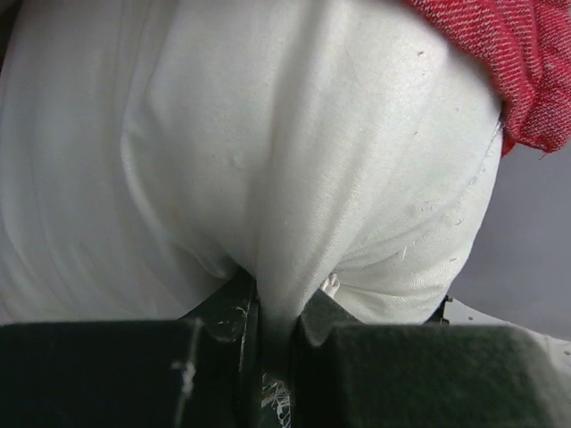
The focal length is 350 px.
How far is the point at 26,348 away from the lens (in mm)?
32

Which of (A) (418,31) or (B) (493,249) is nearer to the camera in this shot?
(A) (418,31)

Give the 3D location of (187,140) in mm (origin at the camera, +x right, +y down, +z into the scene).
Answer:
(-25, -21, 95)

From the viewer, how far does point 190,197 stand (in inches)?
4.00

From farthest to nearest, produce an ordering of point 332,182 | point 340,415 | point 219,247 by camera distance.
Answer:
point 219,247, point 332,182, point 340,415

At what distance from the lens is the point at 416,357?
31 millimetres

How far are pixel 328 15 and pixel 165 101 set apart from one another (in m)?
0.048

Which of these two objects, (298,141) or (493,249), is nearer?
(298,141)

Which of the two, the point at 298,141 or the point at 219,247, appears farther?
the point at 219,247

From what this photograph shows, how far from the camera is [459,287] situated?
782 millimetres

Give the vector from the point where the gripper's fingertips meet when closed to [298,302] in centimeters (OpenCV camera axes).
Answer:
(0.7, 0.3, -6.1)

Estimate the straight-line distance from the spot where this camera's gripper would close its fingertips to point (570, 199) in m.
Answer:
0.690

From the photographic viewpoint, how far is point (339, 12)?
9.0 cm

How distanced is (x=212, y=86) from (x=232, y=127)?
0.039 feet

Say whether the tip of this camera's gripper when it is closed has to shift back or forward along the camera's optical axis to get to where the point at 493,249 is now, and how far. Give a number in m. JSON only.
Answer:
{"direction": "forward", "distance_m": 0.566}

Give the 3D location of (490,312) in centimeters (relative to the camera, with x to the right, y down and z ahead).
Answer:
(45.9, 20.9, 75.2)

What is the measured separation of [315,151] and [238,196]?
0.025m

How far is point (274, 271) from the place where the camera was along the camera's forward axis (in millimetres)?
94

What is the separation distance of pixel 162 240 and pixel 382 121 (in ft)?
0.246

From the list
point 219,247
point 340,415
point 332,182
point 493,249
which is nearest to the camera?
point 340,415

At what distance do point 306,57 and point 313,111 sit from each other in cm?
1.5

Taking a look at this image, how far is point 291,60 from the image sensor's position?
91 mm

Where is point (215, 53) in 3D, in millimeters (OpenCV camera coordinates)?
(-17, -43, 91)

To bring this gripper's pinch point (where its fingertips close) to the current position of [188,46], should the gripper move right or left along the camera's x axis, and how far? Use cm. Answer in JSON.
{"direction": "left", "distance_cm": 2.2}

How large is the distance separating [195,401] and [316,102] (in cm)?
7.5

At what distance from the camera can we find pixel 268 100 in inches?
3.63

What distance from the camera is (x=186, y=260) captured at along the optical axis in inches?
4.60
